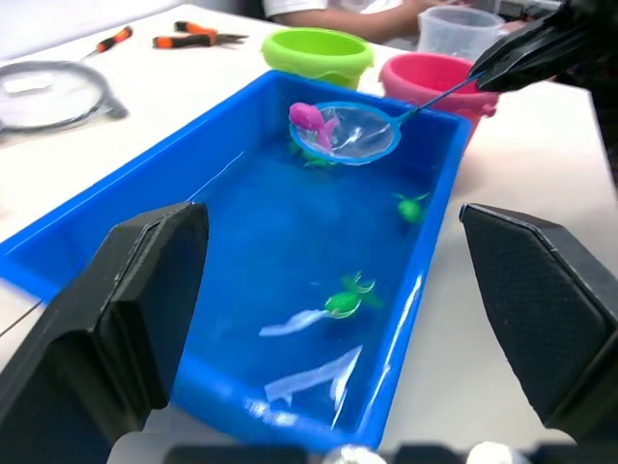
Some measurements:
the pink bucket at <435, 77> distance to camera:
392 mm
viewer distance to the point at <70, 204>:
197 mm
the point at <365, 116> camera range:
290 mm
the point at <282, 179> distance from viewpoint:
332 mm
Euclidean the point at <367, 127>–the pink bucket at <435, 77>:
162 mm
